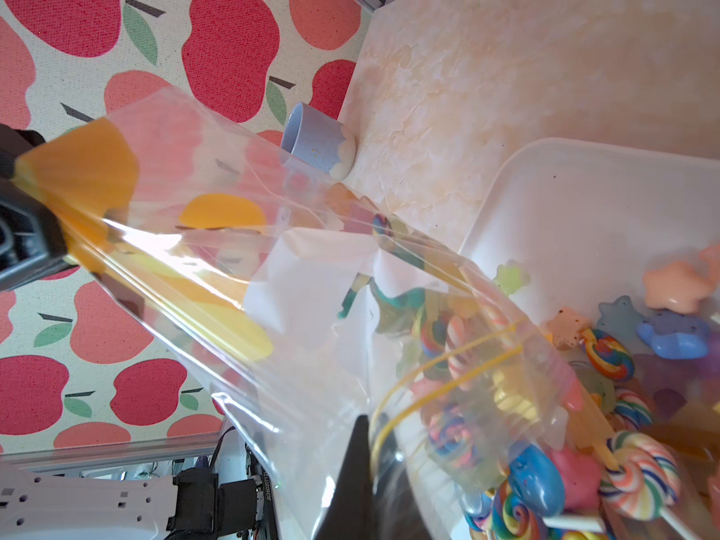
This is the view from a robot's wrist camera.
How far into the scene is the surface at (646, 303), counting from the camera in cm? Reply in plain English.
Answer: 14.7 cm, roughly.
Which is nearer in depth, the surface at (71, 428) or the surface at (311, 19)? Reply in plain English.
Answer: It looks like the surface at (311, 19) is nearer.
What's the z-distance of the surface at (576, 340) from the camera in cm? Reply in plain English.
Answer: I'd estimate 15.8 cm.
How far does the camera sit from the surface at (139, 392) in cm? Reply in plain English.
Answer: Maybe 70.4 cm.
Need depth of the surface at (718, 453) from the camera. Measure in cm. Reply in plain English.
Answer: Maybe 11.7 cm.
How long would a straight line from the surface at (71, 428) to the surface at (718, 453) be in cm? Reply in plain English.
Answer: My estimate is 97.7 cm.
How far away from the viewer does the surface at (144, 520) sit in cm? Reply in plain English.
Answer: That's 37.0 cm.
